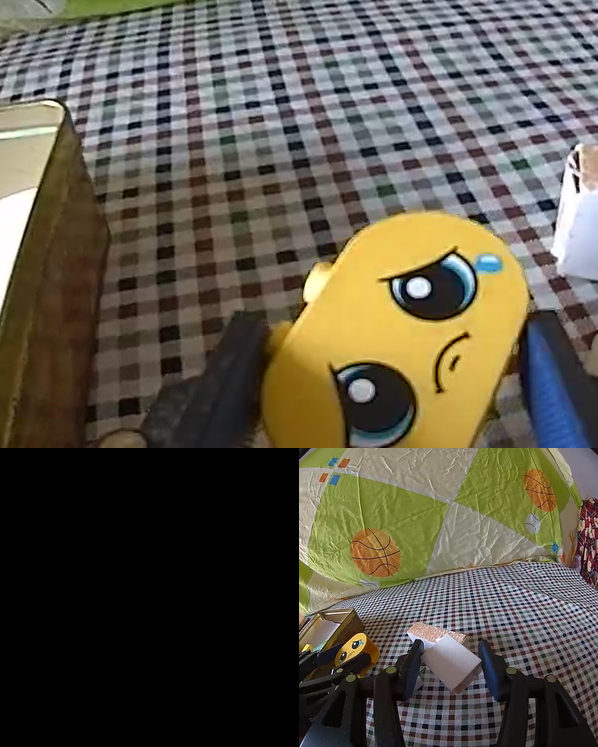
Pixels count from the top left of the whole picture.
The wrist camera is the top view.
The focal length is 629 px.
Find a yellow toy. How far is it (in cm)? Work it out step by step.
Pixel: (402, 376)
Endpoints: (291, 323), (487, 411)
Span in the image = √((487 − 291)² + (411 − 323)²) = 215 px
Physical span ≈ 3.8 cm
Depth = focal length × physical span / span in the image = 629 × 3.8 / 215 = 11.1 cm
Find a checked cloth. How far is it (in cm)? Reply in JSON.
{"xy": [412, 103], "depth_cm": 27.8}
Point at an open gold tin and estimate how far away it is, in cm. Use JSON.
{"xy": [42, 185], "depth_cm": 15.3}
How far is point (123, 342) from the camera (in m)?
0.17
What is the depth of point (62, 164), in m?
0.17
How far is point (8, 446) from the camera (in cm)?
10.0
